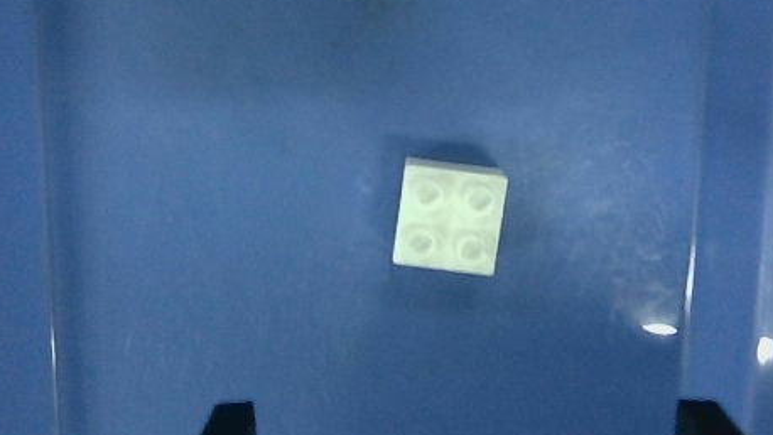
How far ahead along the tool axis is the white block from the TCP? 92 millimetres
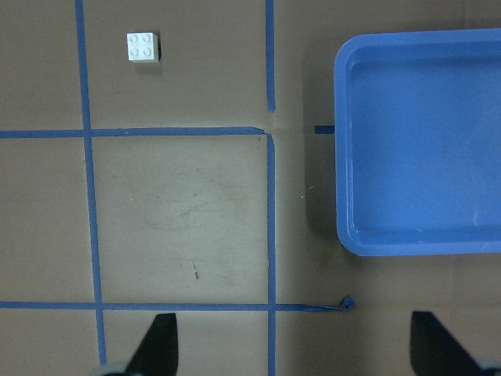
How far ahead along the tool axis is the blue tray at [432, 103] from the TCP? 336 millimetres
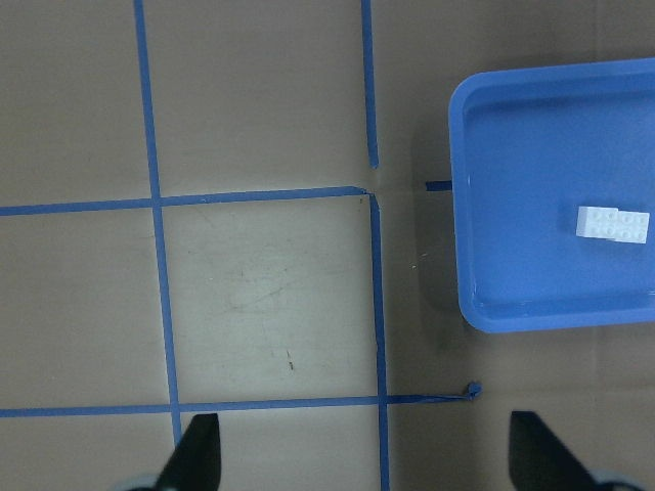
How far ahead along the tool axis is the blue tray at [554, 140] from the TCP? 364 millimetres
